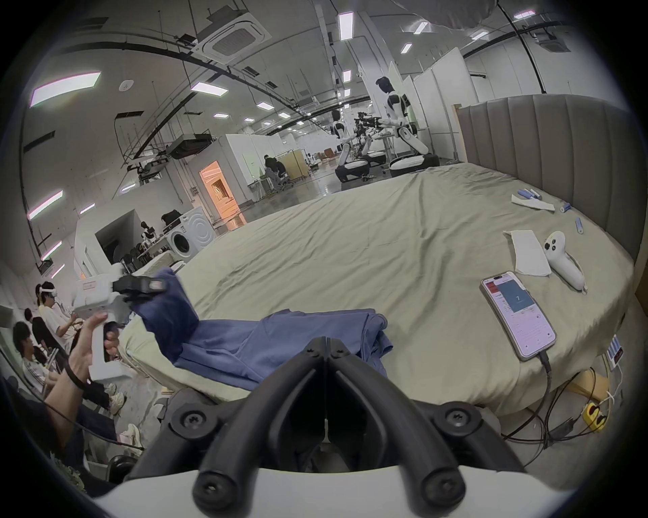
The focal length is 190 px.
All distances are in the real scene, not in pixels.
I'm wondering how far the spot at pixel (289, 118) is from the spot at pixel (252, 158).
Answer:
Just about 95.0 in.
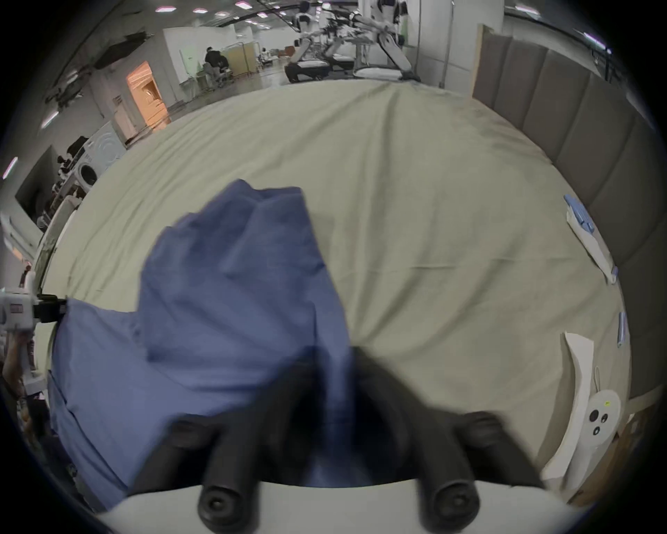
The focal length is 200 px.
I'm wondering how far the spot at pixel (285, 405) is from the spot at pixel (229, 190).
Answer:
Just about 6.6 in.
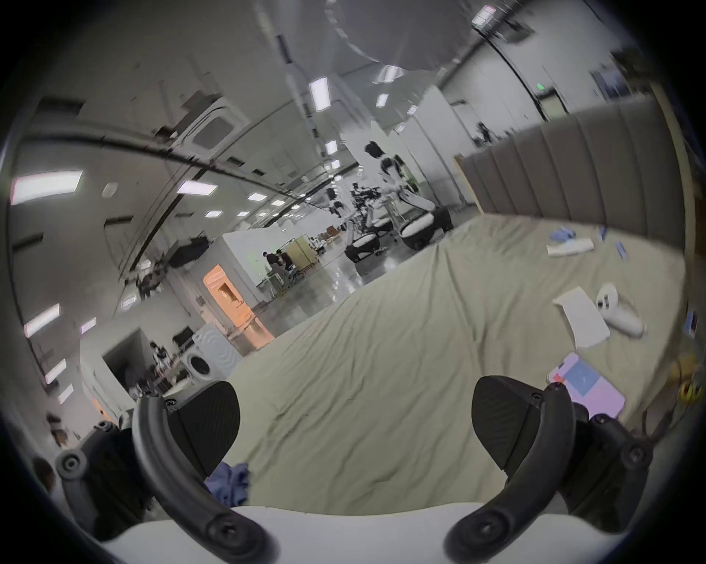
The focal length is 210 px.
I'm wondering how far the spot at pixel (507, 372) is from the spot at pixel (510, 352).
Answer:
Just about 1.9 in.
